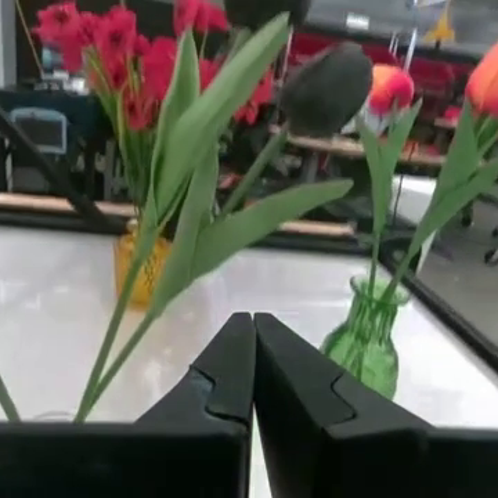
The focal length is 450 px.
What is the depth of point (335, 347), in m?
0.396
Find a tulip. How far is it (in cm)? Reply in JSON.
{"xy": [325, 90], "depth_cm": 20.2}
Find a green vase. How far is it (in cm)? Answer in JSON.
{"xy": [358, 346], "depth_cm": 38.5}
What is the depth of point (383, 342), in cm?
38.5
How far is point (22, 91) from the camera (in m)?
2.502
